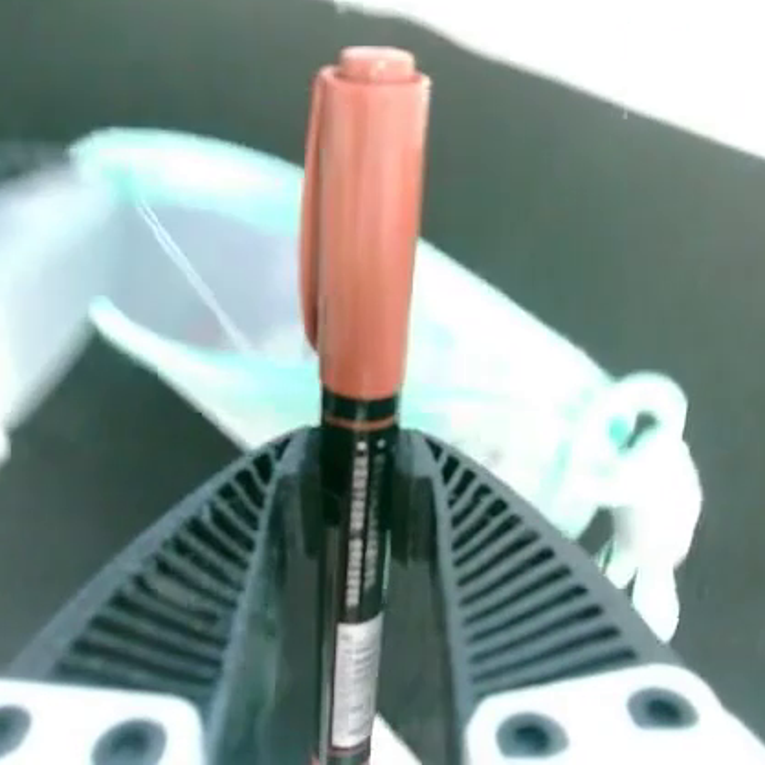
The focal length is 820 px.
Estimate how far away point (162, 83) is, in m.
0.466
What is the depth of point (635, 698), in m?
0.079
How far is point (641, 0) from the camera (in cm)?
44.6
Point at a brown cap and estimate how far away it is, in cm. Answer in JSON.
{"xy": [369, 99], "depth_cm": 10.5}
